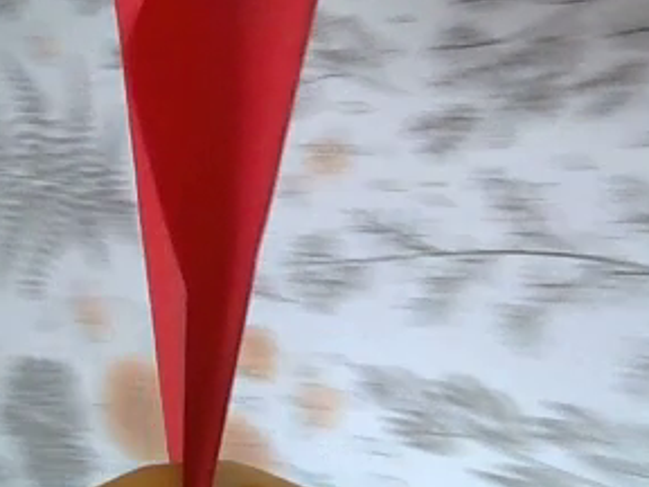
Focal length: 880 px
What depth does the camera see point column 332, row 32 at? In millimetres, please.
Somewhere near 248 mm.
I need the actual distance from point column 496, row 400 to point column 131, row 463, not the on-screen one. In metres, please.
They're about 0.148 m apart.
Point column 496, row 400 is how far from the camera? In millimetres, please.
Somewhere near 242 mm.
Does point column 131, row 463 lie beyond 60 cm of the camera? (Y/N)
N
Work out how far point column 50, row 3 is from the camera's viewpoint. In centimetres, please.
Somewhere near 30.7 cm.
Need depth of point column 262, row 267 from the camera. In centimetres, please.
27.5 cm.
